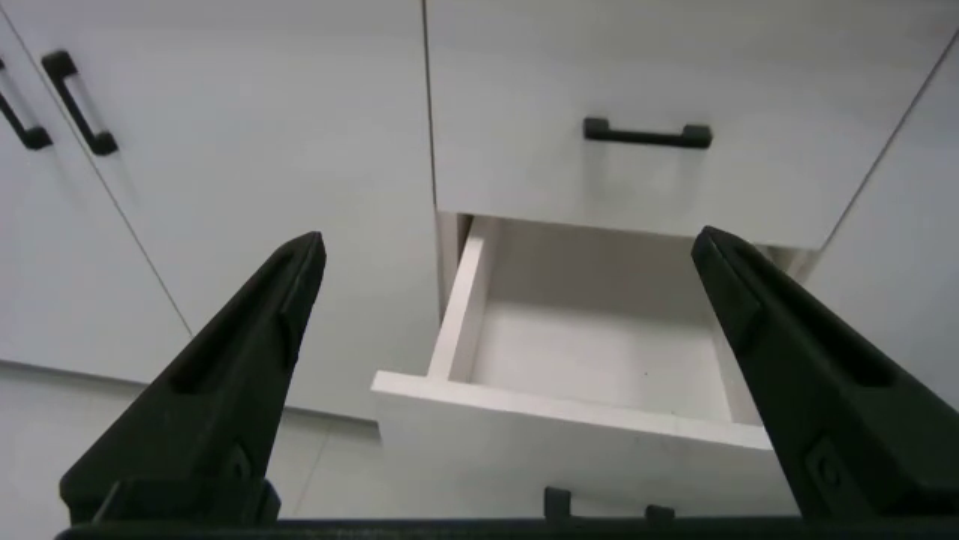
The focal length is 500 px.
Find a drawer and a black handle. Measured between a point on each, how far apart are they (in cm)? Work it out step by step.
Drawer: at (797, 74), depth ≈ 36.8 cm
Black handle: at (57, 62), depth ≈ 44.8 cm
Difference across the image ≈ 62.1 cm
Depth difference = 44.8 - 36.8 = 8.0 cm
Total distance = sqrt(difference across the image^2 + depth difference^2) = sqrt(62.1^2 + 8.0^2) = 62.6 cm
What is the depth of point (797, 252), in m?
0.48
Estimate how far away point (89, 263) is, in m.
0.64
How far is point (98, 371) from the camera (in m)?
0.81
